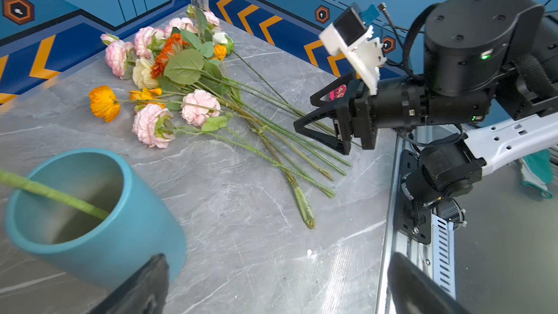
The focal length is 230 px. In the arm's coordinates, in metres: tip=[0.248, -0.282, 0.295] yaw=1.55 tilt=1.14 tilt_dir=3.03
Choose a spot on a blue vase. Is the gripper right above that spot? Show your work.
Blue vase: at (100, 251)
Spot straight below the gripper: (236, 310)
Offset right in the picture: about -0.109 m
Offset up in the picture: about 0.023 m
Picture right, in the arm's axes = (cos(yaw), sin(yaw)) = (cos(1.55), sin(1.55)) = (0.021, 1.000)
Picture up, in the arm's axes = (-sin(yaw), cos(yaw)) = (-1.000, 0.021)
Move = offset right * picture right + offset up * picture up = -0.109 * (0.021, 1.000) + 0.023 * (-1.000, 0.021) = (-0.025, -0.109) m
Target = tip + move = (0.248, -0.282) + (-0.025, -0.109) = (0.223, -0.391) m
Distance to move = sqrt((-0.025)^2 + (-0.109)^2) = 0.112 m
Lined up (within 0.02 m)? 0.112 >= 0.02, so no
